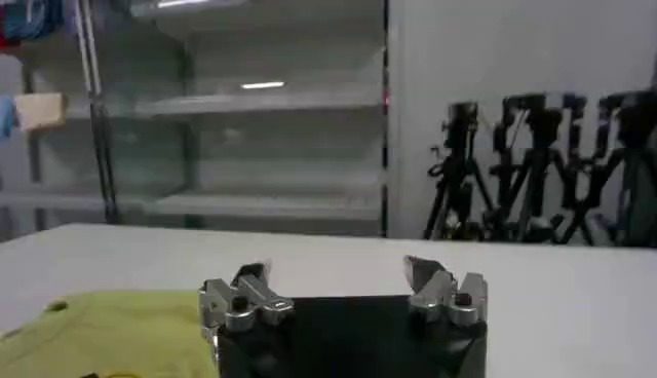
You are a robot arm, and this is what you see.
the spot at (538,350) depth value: 12.6 in
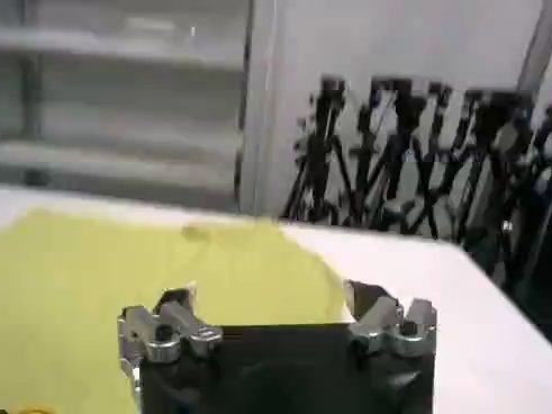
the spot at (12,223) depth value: 18.4 in
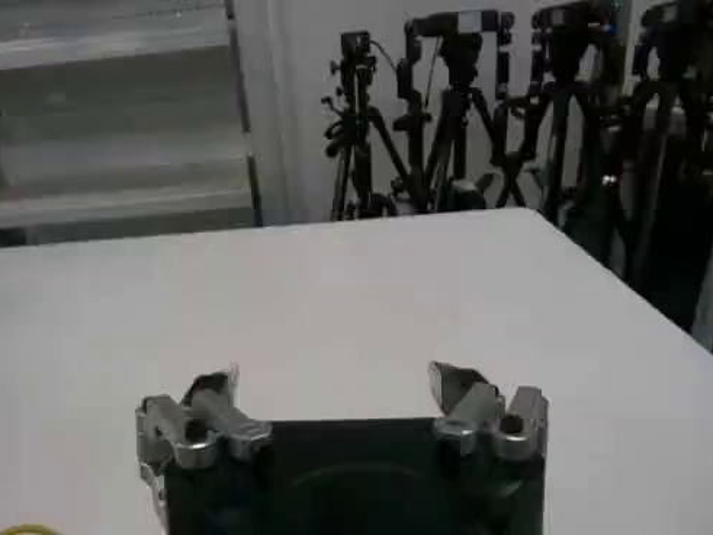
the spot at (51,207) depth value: 45.5 in
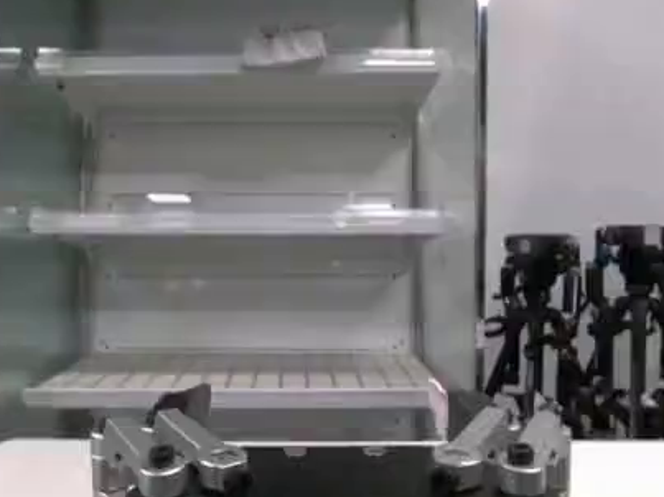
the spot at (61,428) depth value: 52.0 in
